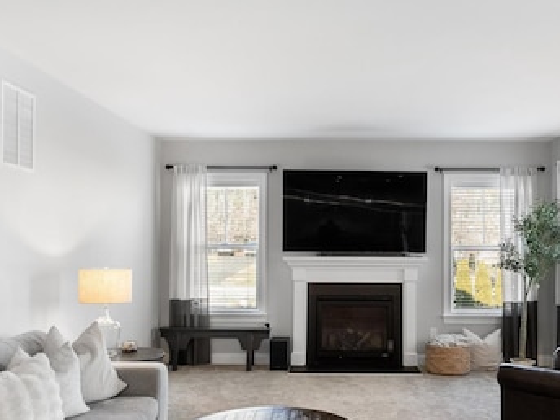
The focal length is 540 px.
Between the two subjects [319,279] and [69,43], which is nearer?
[69,43]

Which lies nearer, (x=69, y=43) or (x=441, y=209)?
(x=69, y=43)

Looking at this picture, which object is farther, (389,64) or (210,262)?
(210,262)

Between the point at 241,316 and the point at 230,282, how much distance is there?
419 mm

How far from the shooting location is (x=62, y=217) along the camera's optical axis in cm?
426

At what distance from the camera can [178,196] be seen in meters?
6.31

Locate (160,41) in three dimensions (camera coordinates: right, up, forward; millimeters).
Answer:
(-714, 1018, 3452)

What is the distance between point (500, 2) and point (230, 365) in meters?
4.70

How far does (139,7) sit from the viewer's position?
9.81 feet

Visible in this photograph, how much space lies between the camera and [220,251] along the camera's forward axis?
6.32 m

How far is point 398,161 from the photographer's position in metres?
6.21

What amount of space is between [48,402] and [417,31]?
279 cm

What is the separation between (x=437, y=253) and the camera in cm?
610

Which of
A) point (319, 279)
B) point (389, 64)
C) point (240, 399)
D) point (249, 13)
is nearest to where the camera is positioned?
point (249, 13)

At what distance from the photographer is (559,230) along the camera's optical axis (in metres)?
5.24

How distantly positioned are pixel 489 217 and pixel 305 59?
350 centimetres

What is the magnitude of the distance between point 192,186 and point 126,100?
1.64 meters

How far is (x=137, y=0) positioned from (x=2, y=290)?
76.8 inches

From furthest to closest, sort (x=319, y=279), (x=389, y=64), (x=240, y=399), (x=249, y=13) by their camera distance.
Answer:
(x=319, y=279) > (x=240, y=399) > (x=389, y=64) > (x=249, y=13)

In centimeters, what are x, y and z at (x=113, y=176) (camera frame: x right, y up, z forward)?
(-154, 30, 523)

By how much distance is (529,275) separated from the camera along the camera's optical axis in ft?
17.7

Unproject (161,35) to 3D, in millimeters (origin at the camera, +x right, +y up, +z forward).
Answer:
(-683, 1025, 3349)

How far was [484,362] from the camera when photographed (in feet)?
18.7
